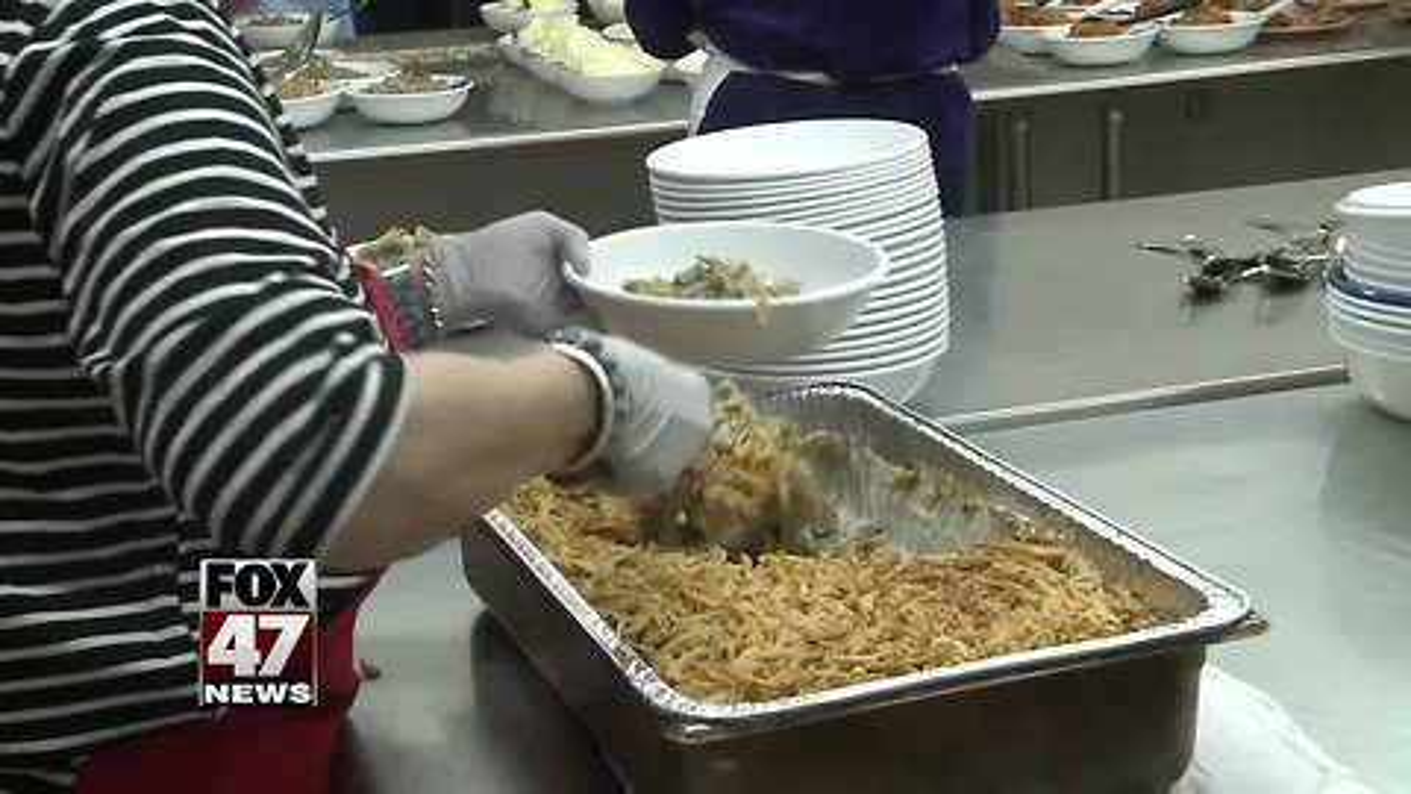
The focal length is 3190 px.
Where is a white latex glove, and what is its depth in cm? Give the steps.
Location: (651, 419)
Endpoints: (645, 348), (654, 492)
Span in pixels = √((654 − 645)² + (492 − 348)²) = 144 px
Real span ≈ 8.0 cm
Depth = focal length × real span ÷ span in pixels = 3190 × 8.0 ÷ 144 = 177.2 cm
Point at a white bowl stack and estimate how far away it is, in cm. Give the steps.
Location: (842, 201)
Endpoints: (730, 130), (945, 351)
Span in pixels = √((945 − 730)² + (351 − 130)²) = 308 px
Real span ≈ 22.1 cm
Depth = focal length × real span ÷ span in pixels = 3190 × 22.1 ÷ 308 = 228.9 cm
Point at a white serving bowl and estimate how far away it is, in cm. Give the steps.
Location: (733, 322)
Endpoints: (580, 292), (880, 280)
Span in pixels = √((880 − 580)² + (292 − 280)²) = 300 px
Real span ≈ 19.2 cm
Depth = focal length × real span ÷ span in pixels = 3190 × 19.2 ÷ 300 = 204.2 cm
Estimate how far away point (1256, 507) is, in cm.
212.9
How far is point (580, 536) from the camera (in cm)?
195.6
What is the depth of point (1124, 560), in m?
1.852
